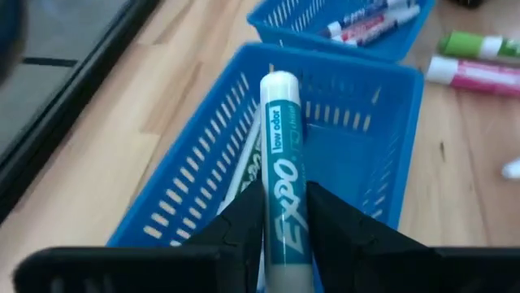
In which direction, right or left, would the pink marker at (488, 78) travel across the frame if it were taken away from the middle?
right
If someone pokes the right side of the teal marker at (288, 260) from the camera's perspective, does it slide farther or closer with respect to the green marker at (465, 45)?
farther
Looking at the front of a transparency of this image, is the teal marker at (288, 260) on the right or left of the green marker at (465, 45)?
left
